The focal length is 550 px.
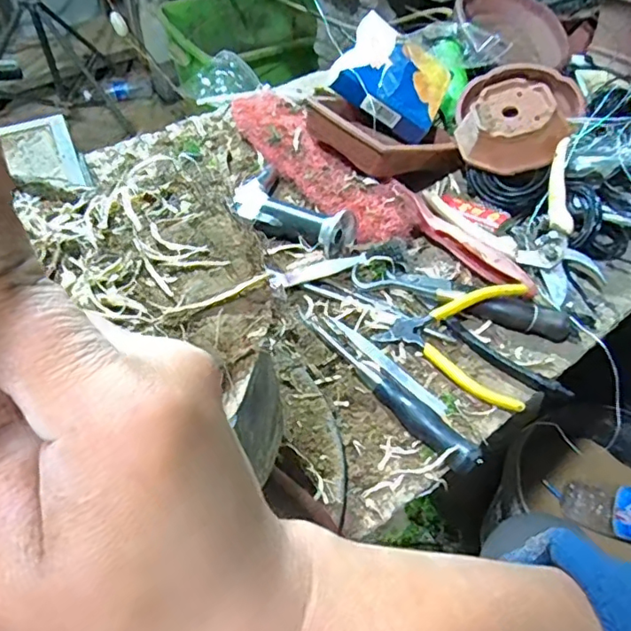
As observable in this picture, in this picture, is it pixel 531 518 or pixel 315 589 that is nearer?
pixel 315 589

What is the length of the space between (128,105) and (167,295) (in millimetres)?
1768

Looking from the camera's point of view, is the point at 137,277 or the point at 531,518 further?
the point at 531,518

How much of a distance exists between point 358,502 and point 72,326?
0.281 metres

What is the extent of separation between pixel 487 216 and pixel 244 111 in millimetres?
284

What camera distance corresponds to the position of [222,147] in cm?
60.4

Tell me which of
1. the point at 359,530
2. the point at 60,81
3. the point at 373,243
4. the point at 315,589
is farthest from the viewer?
the point at 60,81

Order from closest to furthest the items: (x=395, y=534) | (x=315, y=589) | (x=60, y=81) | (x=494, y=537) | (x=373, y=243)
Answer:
(x=315, y=589) < (x=373, y=243) < (x=494, y=537) < (x=395, y=534) < (x=60, y=81)

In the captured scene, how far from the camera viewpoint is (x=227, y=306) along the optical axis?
0.241 meters

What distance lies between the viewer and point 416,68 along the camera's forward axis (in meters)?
0.583

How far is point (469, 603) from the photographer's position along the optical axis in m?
0.177

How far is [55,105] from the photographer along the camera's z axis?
1.680 metres

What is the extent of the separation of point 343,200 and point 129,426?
427 mm

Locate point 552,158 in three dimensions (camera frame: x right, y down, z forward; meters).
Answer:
(0.220, -0.146, 0.513)

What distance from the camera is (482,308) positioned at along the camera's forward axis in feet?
1.506

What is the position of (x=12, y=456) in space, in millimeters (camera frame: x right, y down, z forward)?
(-68, 32, 124)

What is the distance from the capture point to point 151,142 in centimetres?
61.4

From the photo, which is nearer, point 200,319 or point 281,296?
point 200,319

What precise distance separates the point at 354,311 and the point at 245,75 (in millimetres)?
351

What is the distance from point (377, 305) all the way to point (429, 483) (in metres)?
0.153

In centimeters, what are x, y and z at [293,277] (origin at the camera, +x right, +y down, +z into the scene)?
(-1.9, -3.2, 47.2)

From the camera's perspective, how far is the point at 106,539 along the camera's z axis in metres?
0.112

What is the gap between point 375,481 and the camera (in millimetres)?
371
